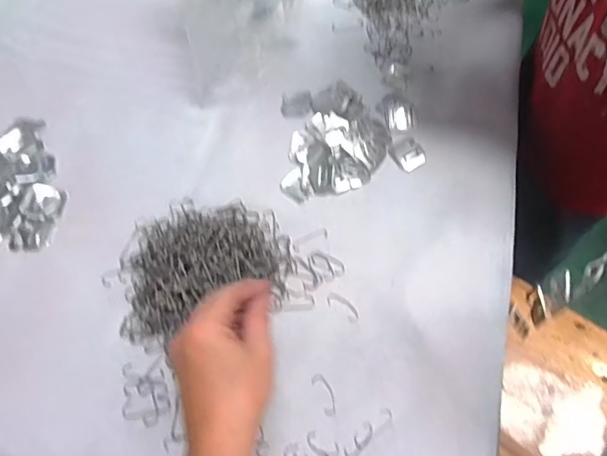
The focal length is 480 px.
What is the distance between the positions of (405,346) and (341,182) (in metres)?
0.208

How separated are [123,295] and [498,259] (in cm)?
41.6

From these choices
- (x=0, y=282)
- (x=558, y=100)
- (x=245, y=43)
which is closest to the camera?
(x=558, y=100)

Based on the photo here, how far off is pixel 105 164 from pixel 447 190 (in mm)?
435

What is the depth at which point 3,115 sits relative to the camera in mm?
719

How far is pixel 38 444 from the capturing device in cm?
52.3

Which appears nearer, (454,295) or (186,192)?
(454,295)

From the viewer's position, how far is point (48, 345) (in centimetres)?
55.7

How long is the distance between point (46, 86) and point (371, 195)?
0.502m

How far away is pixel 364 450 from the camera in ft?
1.569

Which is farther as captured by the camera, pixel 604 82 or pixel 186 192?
pixel 186 192

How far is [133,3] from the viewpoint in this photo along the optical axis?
0.790 meters

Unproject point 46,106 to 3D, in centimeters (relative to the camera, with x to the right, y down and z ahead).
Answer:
(-34.7, -17.5, 73.2)

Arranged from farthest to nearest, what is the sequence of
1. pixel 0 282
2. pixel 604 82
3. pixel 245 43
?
pixel 245 43, pixel 0 282, pixel 604 82

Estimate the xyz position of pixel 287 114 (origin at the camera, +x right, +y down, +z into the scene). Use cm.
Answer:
(-1.7, -15.8, 65.4)

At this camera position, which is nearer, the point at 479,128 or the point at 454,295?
the point at 454,295

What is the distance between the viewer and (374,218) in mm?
578

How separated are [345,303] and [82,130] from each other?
44.6cm

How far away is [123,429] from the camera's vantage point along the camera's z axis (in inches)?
20.35

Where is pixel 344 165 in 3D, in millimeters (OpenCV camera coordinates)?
(55, -80, 596)

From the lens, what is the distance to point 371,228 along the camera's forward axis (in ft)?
1.879

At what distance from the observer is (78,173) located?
0.655 m

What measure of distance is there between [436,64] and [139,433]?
1.887ft
